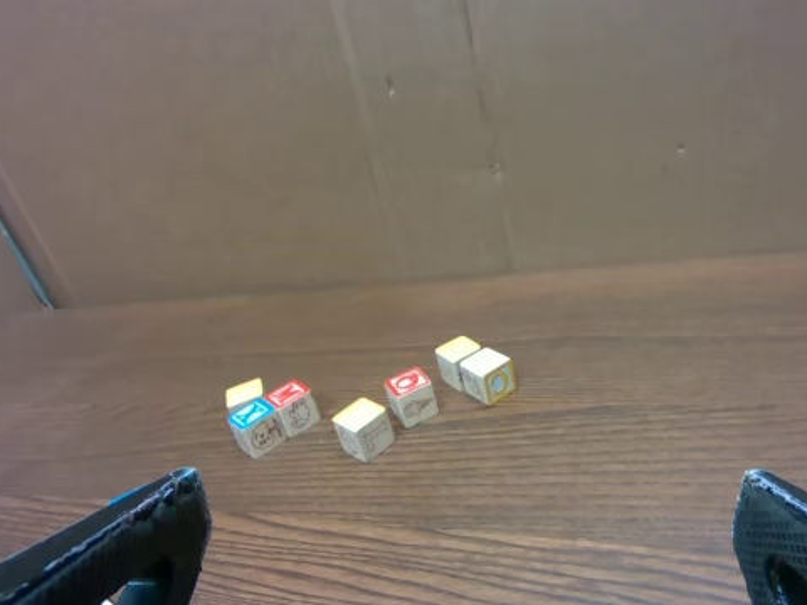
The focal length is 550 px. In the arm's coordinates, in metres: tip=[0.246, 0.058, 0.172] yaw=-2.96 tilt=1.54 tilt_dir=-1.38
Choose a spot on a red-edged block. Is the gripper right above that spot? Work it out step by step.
Red-edged block: pixel (291, 400)
Going straight down, the gripper lands: below the picture
Offset right in the picture: about -0.178 m
Offset up in the picture: about 0.285 m
Picture right, in the arm's axes = (cos(yaw), sin(yaw)) = (cos(-2.96), sin(-2.96)) = (-0.984, -0.181)
Picture up, in the arm's axes = (-sin(yaw), cos(yaw)) = (0.181, -0.984)
Move = offset right * picture right + offset up * picture up = -0.178 * (-0.984, -0.181) + 0.285 * (0.181, -0.984) = (0.227, -0.248) m
Target = tip + move = (0.246, 0.058) + (0.227, -0.248) = (0.473, -0.190) m
Length of the move = sqrt(0.227^2 + (-0.248)^2) = 0.336 m
Lined up (within 0.02 m)? 0.336 >= 0.02, so no
